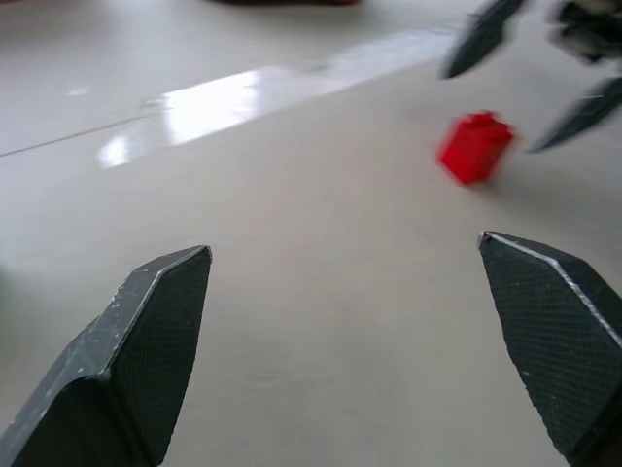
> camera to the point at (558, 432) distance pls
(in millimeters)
69 mm
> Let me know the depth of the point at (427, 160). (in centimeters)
28.2 cm
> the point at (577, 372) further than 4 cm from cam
yes
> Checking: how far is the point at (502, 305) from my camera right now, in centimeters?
9.1 cm
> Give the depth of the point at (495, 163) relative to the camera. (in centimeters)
26.3 cm
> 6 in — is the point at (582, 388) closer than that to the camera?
yes
